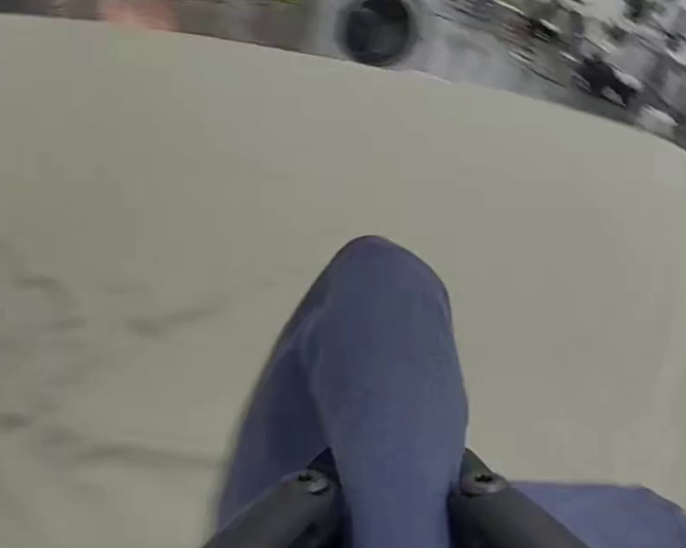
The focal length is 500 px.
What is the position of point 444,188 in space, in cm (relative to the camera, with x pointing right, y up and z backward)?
(13.0, 11.0, -62.2)

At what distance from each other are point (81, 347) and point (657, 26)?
18.805 feet

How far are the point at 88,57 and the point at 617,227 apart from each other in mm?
928

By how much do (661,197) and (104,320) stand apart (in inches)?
36.09

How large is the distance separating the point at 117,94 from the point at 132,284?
1.402 ft

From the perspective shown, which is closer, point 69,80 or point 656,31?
point 69,80

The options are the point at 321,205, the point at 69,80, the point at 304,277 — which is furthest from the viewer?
the point at 69,80

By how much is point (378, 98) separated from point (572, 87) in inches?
192.00

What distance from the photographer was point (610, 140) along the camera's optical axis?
3.372 feet

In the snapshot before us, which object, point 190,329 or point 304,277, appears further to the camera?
point 304,277

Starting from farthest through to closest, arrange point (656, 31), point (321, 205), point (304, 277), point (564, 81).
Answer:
point (564, 81)
point (656, 31)
point (321, 205)
point (304, 277)

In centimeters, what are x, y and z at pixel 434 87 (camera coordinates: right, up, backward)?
(19.7, 41.5, -103.5)

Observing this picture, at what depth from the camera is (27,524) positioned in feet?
0.705

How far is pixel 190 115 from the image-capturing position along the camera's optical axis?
64.3 cm

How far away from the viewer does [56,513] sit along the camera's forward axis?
0.226 metres

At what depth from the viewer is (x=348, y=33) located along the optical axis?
208.3cm

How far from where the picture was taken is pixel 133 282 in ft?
1.241

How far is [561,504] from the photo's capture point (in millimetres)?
276

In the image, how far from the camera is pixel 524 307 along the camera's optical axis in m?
0.455

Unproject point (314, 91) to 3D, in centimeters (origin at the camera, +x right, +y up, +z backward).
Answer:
(-5.5, 31.8, -82.9)

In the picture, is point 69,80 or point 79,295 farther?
point 69,80

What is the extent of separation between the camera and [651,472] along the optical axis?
0.314 meters

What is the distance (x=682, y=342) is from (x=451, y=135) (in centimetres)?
49.8
